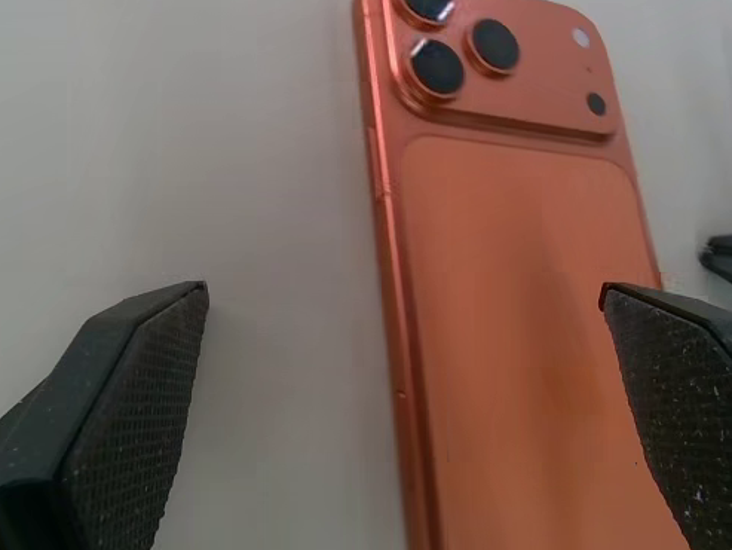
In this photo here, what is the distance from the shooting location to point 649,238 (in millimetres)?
152

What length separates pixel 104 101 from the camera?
0.330 ft

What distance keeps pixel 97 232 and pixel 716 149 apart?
0.191 meters

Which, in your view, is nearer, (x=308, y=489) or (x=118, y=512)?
(x=118, y=512)

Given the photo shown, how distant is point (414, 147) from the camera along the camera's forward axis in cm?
12.0

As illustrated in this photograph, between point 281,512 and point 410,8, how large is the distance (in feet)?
0.335

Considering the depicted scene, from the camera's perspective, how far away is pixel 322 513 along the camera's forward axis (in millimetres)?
102

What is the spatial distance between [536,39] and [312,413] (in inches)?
4.15

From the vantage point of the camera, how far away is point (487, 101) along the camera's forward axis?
0.426ft

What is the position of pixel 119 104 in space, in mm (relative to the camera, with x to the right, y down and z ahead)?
(-44, -30, 102)

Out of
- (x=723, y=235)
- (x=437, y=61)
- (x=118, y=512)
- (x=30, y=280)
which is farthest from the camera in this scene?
(x=723, y=235)

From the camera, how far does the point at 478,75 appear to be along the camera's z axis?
0.428 feet

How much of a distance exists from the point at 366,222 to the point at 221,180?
0.099 ft

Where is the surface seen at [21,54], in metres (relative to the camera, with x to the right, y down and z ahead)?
(-0.059, -0.038, 0.096)

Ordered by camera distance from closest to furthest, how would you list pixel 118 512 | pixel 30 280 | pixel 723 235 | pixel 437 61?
pixel 118 512, pixel 30 280, pixel 437 61, pixel 723 235

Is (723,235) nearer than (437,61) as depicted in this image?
No

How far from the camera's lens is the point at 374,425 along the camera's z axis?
111 mm

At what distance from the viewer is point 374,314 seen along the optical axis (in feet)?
0.380

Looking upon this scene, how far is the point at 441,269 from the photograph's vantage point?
11.5 cm

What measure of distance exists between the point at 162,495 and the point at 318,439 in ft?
0.105

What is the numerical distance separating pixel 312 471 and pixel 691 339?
0.063 metres

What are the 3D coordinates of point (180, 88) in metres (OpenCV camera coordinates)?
(-0.035, -0.035, 0.107)
